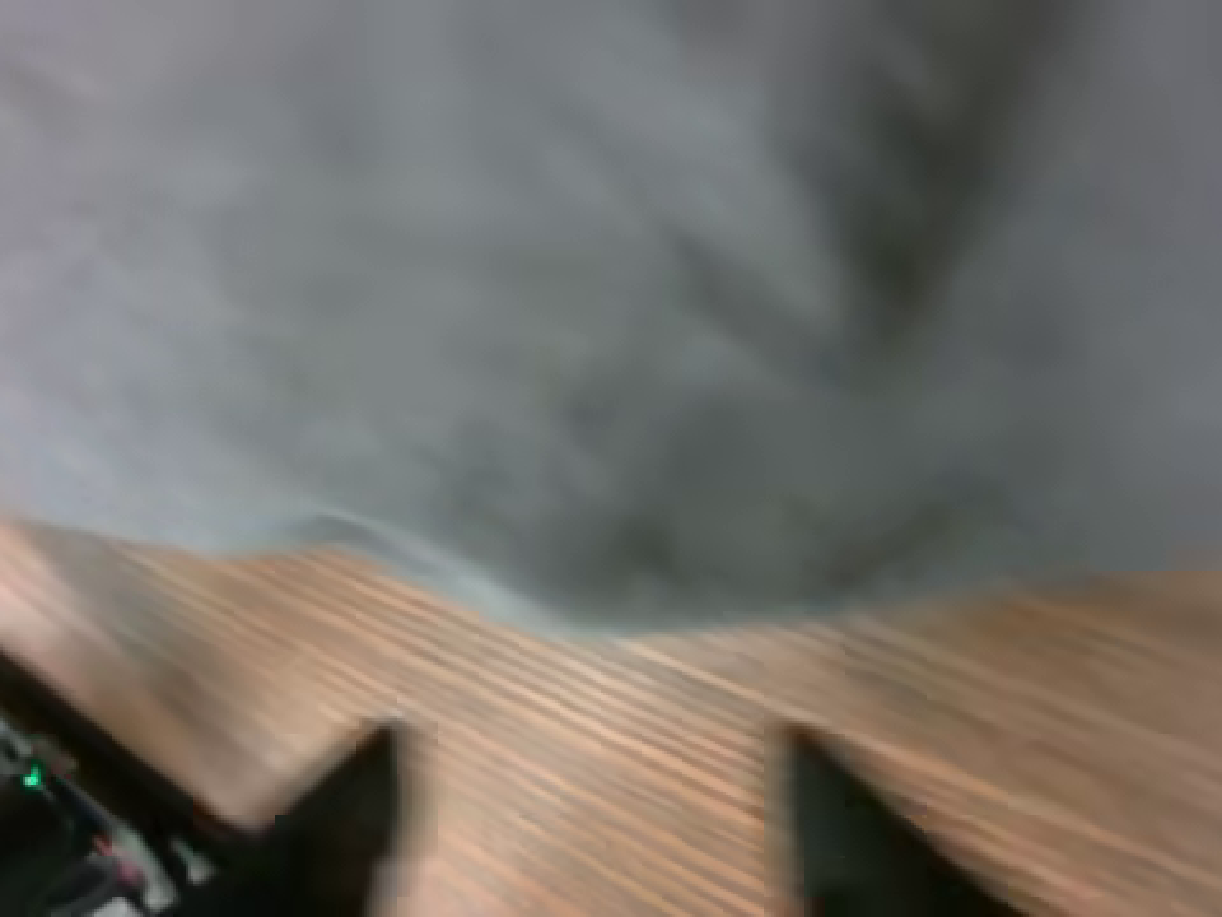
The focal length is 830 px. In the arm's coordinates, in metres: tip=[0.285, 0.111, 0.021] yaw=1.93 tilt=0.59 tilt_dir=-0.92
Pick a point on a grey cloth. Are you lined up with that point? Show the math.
Grey cloth: pixel (683, 314)
Going straight down, the gripper lands at: (723, 586)
Gap right in the image ~ -0.010 m
Gap up in the image ~ 0.040 m
Image right, in the arm's axes = (cos(yaw), sin(yaw)) = (cos(1.93), sin(1.93)) = (-0.352, 0.936)
Image up, in the arm's axes = (-sin(yaw), cos(yaw)) = (-0.936, -0.352)
Move = gap right * image right + gap up * image up = -0.010 * (-0.352, 0.936) + 0.040 * (-0.936, -0.352) = (-0.034, -0.023) m
Goal = tip + move = (0.285, 0.111) + (-0.034, -0.023) = (0.251, 0.088) m
Length of the move = sqrt((-0.034)**2 + (-0.023)**2) = 0.041 m
Lined up (within 0.02 m)? 0.041 >= 0.02, so no
